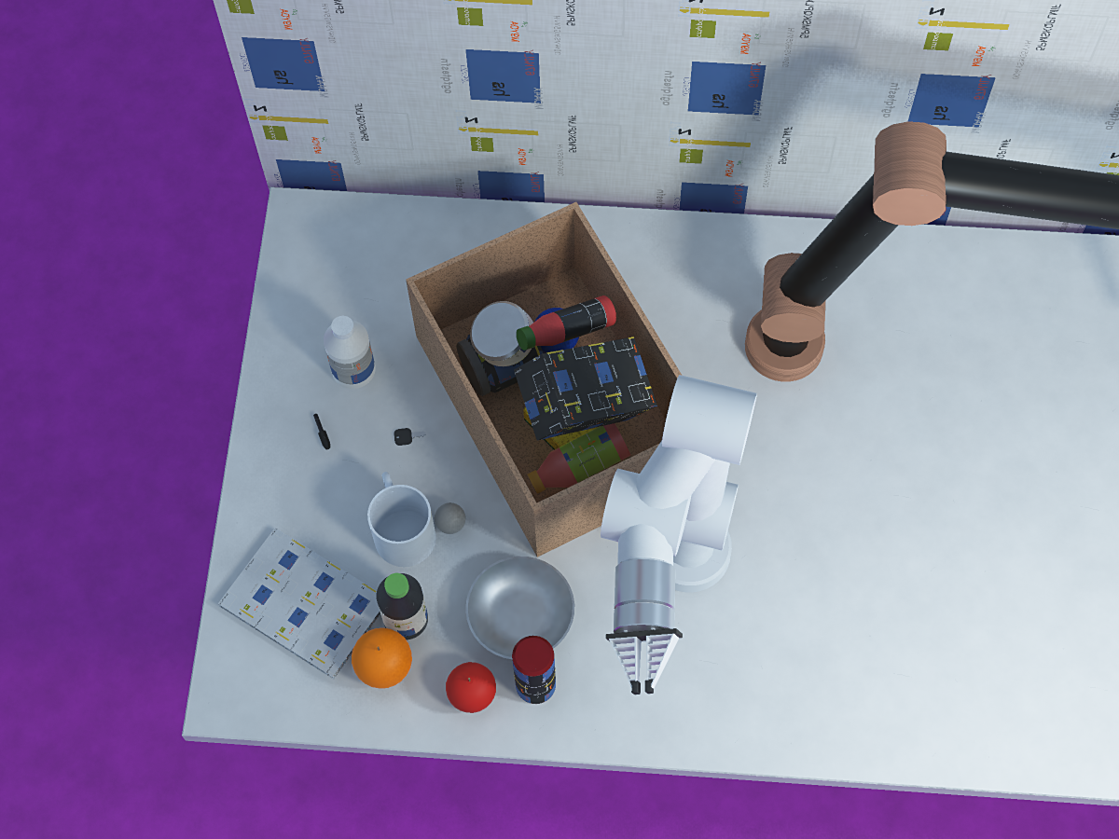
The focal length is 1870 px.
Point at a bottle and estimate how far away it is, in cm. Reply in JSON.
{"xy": [402, 605], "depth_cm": 239.0}
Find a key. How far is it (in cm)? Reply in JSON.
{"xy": [406, 436], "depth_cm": 260.7}
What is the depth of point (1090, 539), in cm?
253.3
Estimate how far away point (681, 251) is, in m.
2.73
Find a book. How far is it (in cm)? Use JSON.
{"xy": [303, 602], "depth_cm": 249.8}
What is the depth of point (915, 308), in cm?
268.3
